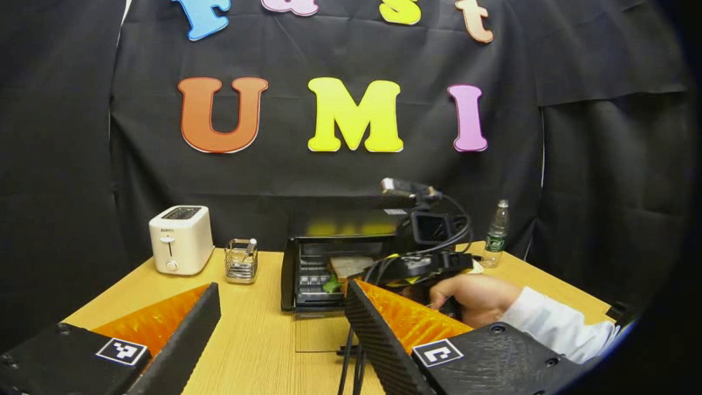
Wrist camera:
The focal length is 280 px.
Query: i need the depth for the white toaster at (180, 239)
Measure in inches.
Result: 21.1 in
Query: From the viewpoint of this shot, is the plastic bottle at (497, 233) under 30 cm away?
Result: nope
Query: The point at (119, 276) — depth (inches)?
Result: 27.7 in
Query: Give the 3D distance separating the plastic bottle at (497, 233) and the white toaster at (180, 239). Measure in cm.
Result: 78.8 cm
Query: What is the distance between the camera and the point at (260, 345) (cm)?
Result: 38.8 cm
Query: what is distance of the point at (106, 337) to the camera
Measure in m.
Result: 0.055 m
